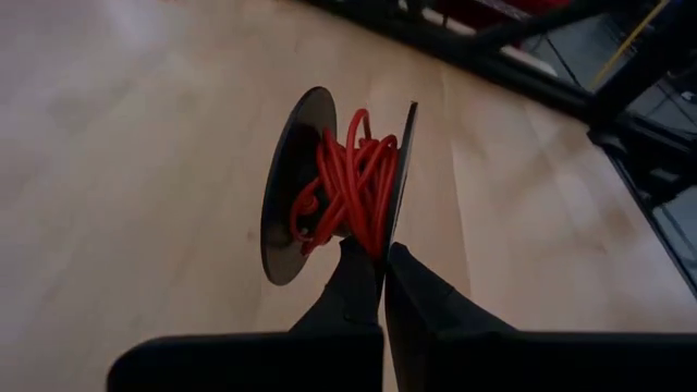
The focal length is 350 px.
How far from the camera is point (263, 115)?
0.882 feet

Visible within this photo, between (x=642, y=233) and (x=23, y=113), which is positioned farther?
(x=642, y=233)

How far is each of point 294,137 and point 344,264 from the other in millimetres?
43

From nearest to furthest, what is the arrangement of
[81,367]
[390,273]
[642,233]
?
[390,273], [81,367], [642,233]

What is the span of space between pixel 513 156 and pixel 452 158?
0.283 feet

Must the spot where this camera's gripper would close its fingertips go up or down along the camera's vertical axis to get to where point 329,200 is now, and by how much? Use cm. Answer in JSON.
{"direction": "up", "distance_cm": 1.8}

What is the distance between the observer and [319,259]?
0.674ft

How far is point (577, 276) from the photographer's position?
0.278 meters

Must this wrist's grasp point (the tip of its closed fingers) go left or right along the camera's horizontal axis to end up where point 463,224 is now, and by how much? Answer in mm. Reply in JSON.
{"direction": "right", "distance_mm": 76}

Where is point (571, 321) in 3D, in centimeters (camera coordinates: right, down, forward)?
(15.4, 8.6, 24.4)

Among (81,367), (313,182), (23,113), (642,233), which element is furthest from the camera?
(642,233)

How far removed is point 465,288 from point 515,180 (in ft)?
0.505

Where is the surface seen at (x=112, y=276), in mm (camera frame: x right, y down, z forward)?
(-110, 36, 161)

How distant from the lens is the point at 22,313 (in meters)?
0.141

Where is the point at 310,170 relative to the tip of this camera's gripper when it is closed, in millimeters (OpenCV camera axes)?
(-23, -29, 7)

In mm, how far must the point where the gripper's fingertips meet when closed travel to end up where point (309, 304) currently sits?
91

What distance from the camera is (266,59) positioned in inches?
12.56

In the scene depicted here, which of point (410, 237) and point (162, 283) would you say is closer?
point (162, 283)

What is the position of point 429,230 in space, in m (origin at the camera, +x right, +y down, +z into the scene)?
(0.056, 0.022, 0.253)

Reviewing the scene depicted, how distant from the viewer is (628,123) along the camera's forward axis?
1.645 ft

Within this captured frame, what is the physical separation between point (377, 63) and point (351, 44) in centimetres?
3.9

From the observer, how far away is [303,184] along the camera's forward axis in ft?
0.373

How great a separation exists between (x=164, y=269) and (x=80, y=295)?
34 millimetres

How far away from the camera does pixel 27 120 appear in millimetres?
197

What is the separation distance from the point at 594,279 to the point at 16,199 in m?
0.380

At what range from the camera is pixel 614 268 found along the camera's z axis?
0.302 m
